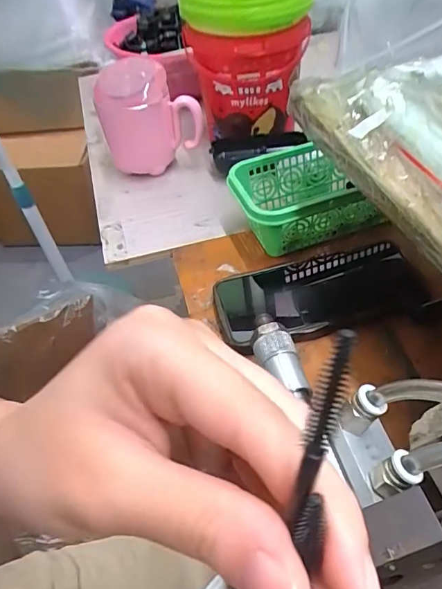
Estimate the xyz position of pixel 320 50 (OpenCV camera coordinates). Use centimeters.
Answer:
(16.3, -39.1, 76.4)

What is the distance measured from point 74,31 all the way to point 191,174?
40.65 inches

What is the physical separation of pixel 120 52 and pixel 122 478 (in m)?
0.632

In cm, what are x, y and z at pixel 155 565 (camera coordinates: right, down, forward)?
(-5.9, 24.5, 39.0)

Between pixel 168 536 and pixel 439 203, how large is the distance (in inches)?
7.90

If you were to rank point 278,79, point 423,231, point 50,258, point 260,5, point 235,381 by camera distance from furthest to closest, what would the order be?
point 50,258
point 278,79
point 260,5
point 423,231
point 235,381

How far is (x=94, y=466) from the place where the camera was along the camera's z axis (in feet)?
0.354

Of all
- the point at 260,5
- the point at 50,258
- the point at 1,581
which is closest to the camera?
the point at 1,581

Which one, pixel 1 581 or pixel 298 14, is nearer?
pixel 1 581

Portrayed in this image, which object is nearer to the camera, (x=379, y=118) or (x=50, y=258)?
(x=379, y=118)

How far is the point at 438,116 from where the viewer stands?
0.867 feet

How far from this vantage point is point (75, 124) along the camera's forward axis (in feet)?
4.634

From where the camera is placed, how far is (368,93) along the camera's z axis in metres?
0.299

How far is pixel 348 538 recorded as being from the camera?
0.082 meters

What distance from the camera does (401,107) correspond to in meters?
0.277

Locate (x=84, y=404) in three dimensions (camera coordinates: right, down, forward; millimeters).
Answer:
(-35, 29, 117)

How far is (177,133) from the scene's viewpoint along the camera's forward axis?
523mm

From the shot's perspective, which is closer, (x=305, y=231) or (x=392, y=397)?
(x=392, y=397)

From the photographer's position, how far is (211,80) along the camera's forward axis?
509 mm

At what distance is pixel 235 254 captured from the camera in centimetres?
46.0

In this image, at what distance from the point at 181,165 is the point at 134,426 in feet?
1.562

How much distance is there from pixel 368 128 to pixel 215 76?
0.265 metres

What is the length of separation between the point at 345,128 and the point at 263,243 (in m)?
0.131
